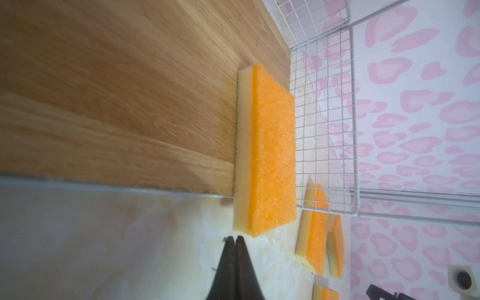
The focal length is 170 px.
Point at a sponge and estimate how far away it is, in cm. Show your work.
Pixel: (264, 192)
Edges: (264, 232), (266, 69)
Size in the image = √((266 − 264)² + (232 − 69)²) = 163 px
Real size ≈ 11.7 cm
Distance from the camera = focal length × real size ÷ size in the image = 170 × 11.7 ÷ 163 = 12.2 cm
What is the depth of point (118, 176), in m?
0.070
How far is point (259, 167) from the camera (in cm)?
11.8
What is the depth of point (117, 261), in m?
0.079
